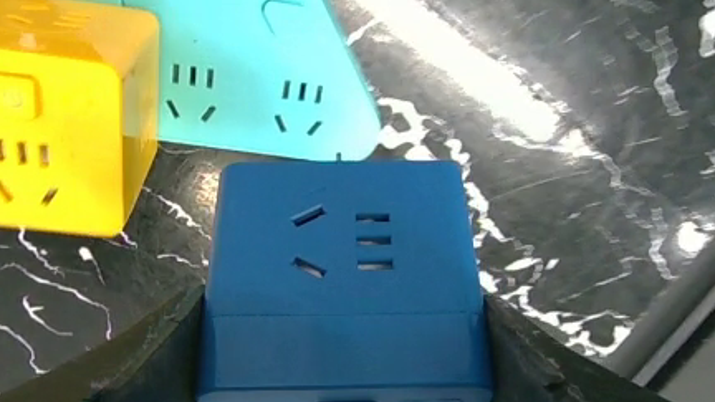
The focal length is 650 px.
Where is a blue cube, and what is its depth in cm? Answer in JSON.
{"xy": [345, 363], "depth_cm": 12.4}
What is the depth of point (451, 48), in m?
0.287
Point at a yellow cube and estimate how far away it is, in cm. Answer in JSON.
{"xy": [32, 90], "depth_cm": 18.0}
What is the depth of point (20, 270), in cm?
29.6
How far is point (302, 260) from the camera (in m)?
0.138
